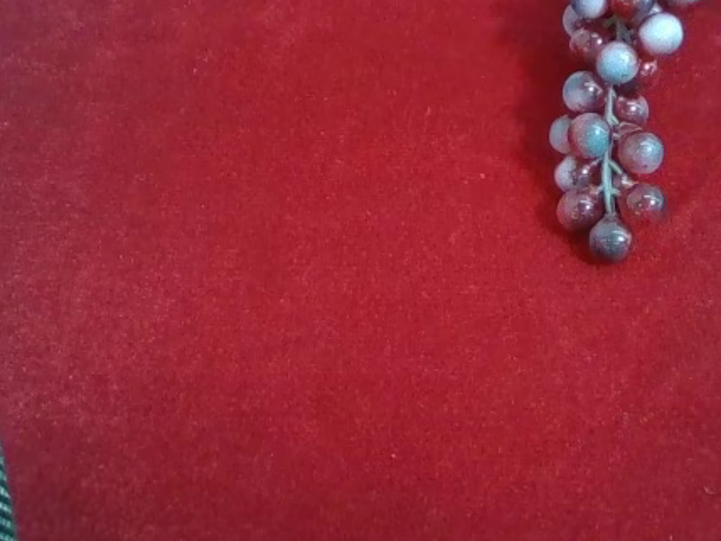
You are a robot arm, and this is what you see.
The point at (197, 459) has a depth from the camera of 37.9 centimeters.
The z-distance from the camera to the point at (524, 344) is 40.2 centimeters.
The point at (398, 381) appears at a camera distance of 39.4 centimeters.
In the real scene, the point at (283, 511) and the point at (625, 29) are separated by 24.8 centimeters, point to point.
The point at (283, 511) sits 36.8 centimeters from the camera.
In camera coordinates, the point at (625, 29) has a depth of 44.1 centimeters.
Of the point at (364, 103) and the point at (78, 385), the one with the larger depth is the point at (364, 103).
